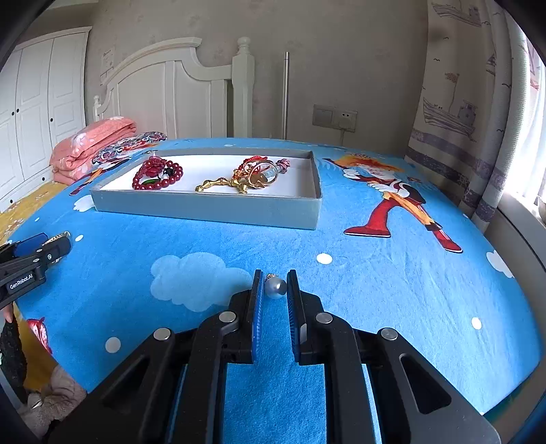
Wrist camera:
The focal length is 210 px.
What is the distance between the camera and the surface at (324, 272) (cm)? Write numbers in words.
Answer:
Fifteen centimetres.
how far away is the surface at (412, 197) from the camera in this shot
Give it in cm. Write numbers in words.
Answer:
Twenty-eight centimetres.
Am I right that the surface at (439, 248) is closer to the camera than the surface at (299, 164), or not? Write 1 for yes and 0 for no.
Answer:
1
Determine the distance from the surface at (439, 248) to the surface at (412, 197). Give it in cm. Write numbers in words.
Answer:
Thirteen centimetres.
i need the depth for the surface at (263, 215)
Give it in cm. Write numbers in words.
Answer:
Nineteen centimetres.
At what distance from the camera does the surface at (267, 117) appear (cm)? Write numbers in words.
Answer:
Eighty-four centimetres.
